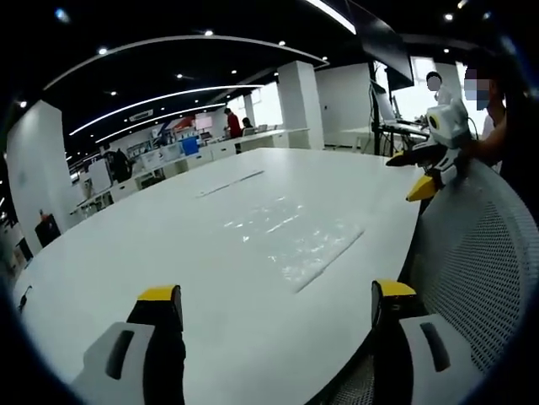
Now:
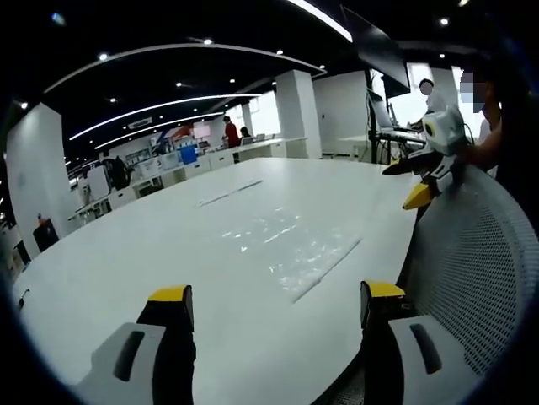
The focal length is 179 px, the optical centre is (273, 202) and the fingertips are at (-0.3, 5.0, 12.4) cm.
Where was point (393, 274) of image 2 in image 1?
[397, 266]
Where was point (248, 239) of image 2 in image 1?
[250, 228]
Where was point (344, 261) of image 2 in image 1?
[347, 251]
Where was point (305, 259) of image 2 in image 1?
[308, 249]
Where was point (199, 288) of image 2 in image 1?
[198, 279]
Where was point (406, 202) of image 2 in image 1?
[409, 194]
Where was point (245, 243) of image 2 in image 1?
[247, 232]
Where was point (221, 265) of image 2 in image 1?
[222, 255]
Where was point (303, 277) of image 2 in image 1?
[306, 267]
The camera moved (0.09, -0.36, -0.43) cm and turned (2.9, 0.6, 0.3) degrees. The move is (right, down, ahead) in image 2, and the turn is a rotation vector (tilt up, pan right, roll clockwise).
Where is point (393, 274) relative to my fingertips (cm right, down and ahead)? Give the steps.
In image 1: (397, 266)
Lens distortion: too large to triangulate
Estimated depth: about 20.0 cm
Right of the camera: about 17.3 cm
Down from the camera: about 10.3 cm
From the fingertips = (right, down, depth) - fingertips = (17.3, 10.3, 20.0) - (-0.3, 5.0, 12.4) = (17.6, 5.3, 7.6) cm
Between the fingers? no
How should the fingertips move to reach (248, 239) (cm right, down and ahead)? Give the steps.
In image 1: (250, 228)
Lens distortion: small
With the camera's turn undone = (250, 228) rotated by (-2.9, -0.6, -0.3) degrees = (248, 237)
Parallax in y = 237 - 239 = -2 px, too small to triangulate
Estimated depth: about 36.1 cm
Right of the camera: about -5.3 cm
Down from the camera: about 7.5 cm
From the fingertips = (right, down, depth) - fingertips = (-5.3, 7.5, 36.1) - (-0.3, 5.0, 12.4) = (-5.0, 2.5, 23.7) cm
Between the fingers? no
